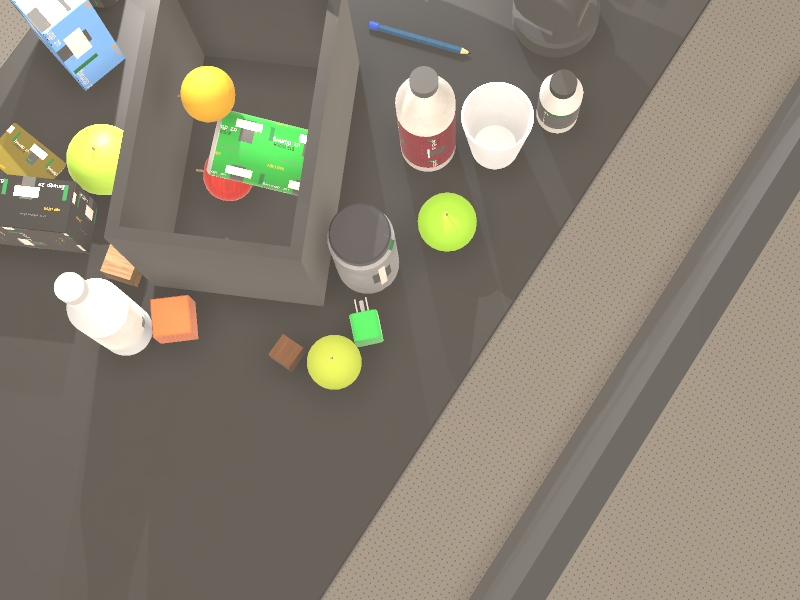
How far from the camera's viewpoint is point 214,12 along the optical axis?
143.4 centimetres

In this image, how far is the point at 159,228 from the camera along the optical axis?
1.456 meters

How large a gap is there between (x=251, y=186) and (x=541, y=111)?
0.345 m

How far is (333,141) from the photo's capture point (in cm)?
141.3

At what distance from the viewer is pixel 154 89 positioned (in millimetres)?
1367

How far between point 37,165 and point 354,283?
0.418 meters

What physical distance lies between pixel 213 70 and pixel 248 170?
0.114 metres

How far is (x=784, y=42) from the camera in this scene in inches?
97.78

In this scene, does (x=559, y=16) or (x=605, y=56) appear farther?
(x=605, y=56)

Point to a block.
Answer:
(287, 352)

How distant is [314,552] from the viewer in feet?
4.729

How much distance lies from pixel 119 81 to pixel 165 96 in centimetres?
18.0

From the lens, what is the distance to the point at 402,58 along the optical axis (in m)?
1.558

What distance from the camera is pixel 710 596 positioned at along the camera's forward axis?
227.7cm

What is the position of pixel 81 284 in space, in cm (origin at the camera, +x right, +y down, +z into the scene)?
(-31.3, -1.5, 127.7)

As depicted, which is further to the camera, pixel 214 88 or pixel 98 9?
pixel 98 9

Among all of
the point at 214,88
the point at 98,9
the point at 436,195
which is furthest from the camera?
the point at 98,9

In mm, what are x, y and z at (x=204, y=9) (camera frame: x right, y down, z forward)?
(-215, -320, 1430)
